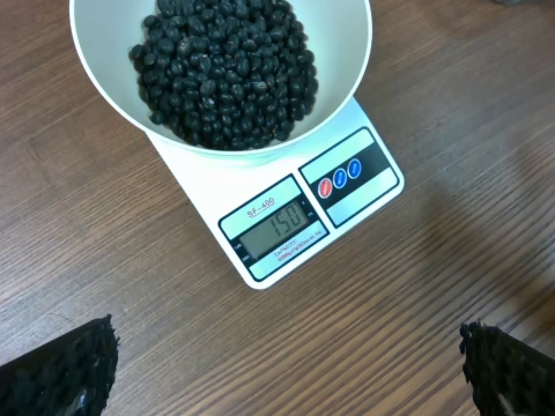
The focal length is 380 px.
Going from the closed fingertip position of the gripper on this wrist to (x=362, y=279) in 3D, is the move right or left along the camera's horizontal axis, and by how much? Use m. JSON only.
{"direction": "right", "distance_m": 0.065}

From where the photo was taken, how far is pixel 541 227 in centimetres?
32.6

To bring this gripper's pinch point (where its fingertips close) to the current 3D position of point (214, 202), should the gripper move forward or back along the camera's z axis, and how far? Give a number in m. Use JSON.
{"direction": "forward", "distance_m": 0.181}

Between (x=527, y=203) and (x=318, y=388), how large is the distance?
0.247 m

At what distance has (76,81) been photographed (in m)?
0.302

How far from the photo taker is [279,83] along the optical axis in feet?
0.853

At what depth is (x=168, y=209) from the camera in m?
0.295

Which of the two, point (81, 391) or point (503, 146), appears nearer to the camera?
point (81, 391)

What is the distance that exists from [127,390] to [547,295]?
355 millimetres

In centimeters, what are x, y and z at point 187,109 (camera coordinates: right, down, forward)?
(-5.9, -6.5, 25.1)

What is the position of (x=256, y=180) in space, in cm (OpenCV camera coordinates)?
(-1.6, -2.0, 28.1)

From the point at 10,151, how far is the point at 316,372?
0.936 feet

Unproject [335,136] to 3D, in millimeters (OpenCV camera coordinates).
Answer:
(46, -56, 293)

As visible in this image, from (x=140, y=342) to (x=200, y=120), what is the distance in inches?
6.58

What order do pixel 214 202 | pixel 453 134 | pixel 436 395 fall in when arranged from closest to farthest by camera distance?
1. pixel 214 202
2. pixel 436 395
3. pixel 453 134

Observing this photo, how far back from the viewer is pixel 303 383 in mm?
288

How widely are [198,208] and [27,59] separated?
181 mm

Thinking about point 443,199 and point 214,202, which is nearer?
point 214,202

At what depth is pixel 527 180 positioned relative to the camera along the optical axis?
331 mm

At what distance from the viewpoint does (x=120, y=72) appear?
242 mm

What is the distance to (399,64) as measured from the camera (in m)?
0.333

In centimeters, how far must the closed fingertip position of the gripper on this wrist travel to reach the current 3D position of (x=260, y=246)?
18.7

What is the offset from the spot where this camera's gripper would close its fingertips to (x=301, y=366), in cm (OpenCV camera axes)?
(1.4, 8.9, 19.4)

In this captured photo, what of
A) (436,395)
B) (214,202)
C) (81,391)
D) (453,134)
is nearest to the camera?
(81,391)

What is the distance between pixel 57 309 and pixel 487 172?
36.7 cm

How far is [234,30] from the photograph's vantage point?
0.257m

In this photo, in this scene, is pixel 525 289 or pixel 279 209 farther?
pixel 525 289
